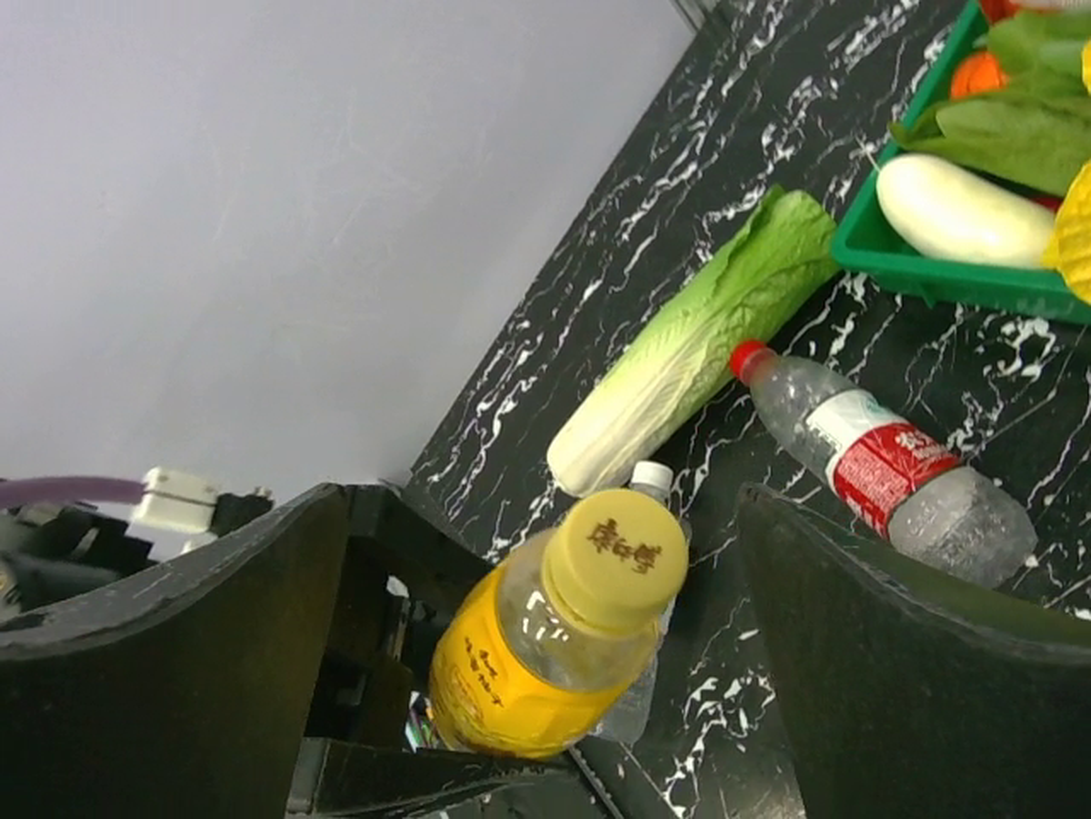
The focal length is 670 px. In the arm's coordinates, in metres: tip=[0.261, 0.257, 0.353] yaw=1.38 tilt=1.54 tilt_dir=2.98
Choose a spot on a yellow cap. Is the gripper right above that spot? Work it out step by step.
Yellow cap: at (616, 562)
Where the gripper would land: (564, 514)
Offset right in the image: about 0.008 m
Offset up in the image: about -0.012 m
Image right, in the arm's axes = (cos(yaw), sin(yaw)) = (cos(1.38), sin(1.38)) = (0.190, 0.982)
Image up, in the arm's axes = (-sin(yaw), cos(yaw)) = (-0.982, 0.190)
Move = offset right * image right + offset up * image up = 0.008 * (0.190, 0.982) + (-0.012) * (-0.982, 0.190) = (0.013, 0.006) m
New position = tip + move = (0.261, 0.257) + (0.013, 0.006) = (0.274, 0.263) m
Distance to move = sqrt(0.013^2 + 0.006^2) = 0.014 m
Lined up (within 0.02 m)? 0.014 < 0.02, so yes
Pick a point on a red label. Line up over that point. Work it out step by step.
Red label: at (892, 459)
Where the gripper would land: (564, 514)
Offset right in the image: about 0.023 m
Offset up in the image: about 0.132 m
Image right, in the arm's axes = (cos(yaw), sin(yaw)) = (cos(1.38), sin(1.38)) = (0.190, 0.982)
Image up, in the arm's axes = (-sin(yaw), cos(yaw)) = (-0.982, 0.190)
Move = offset right * image right + offset up * image up = 0.023 * (0.190, 0.982) + 0.132 * (-0.982, 0.190) = (-0.125, 0.048) m
New position = tip + move = (0.261, 0.257) + (-0.125, 0.048) = (0.136, 0.305) m
Distance to move = sqrt((-0.125)^2 + 0.048^2) = 0.134 m
Lined up before the move (within 0.02 m)? 0.134 >= 0.02, so no
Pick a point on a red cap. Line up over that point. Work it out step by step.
Red cap: at (747, 350)
Where the gripper would land: (564, 514)
Offset right in the image: about -0.047 m (as if seen from straight overhead; perspective puts the point's pixel right of the landing spot)
Offset up in the image: about 0.267 m
Image right, in the arm's axes = (cos(yaw), sin(yaw)) = (cos(1.38), sin(1.38)) = (0.190, 0.982)
Image up, in the arm's axes = (-sin(yaw), cos(yaw)) = (-0.982, 0.190)
Move = offset right * image right + offset up * image up = -0.047 * (0.190, 0.982) + 0.267 * (-0.982, 0.190) = (-0.271, 0.005) m
New position = tip + move = (0.261, 0.257) + (-0.271, 0.005) = (-0.010, 0.262) m
Distance to move = sqrt((-0.271)^2 + 0.005^2) = 0.271 m
Lined up before the move (within 0.02 m)? 0.271 >= 0.02, so no
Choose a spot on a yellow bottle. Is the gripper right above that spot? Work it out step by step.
Yellow bottle: at (551, 638)
Where the gripper would land: (564, 514)
Offset right in the image: about -0.025 m
Offset up in the image: about -0.017 m
Image right, in the arm's axes = (cos(yaw), sin(yaw)) = (cos(1.38), sin(1.38)) = (0.190, 0.982)
Image up, in the arm's axes = (-sin(yaw), cos(yaw)) = (-0.982, 0.190)
Move = offset right * image right + offset up * image up = -0.025 * (0.190, 0.982) + (-0.017) * (-0.982, 0.190) = (0.012, -0.028) m
New position = tip + move = (0.261, 0.257) + (0.012, -0.028) = (0.273, 0.229) m
Distance to move = sqrt(0.012^2 + (-0.028)^2) = 0.030 m
Lined up (within 0.02 m)? 0.030 >= 0.02, so no
